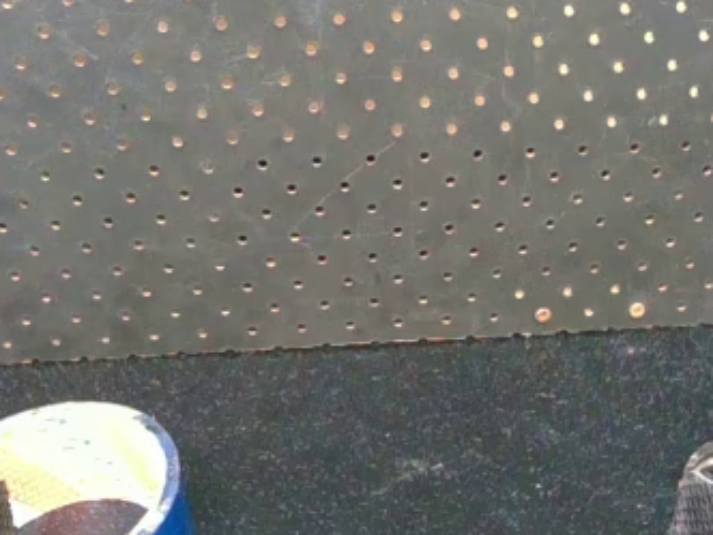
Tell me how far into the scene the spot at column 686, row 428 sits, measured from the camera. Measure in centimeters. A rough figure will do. I'd estimate 32cm.
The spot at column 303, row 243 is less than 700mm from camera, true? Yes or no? Yes
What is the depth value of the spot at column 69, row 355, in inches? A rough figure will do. 15in, roughly.
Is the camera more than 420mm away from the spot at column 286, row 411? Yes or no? No
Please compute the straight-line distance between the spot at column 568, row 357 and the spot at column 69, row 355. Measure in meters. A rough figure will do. 0.26m or so.
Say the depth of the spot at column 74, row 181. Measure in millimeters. Somewhere near 332mm.
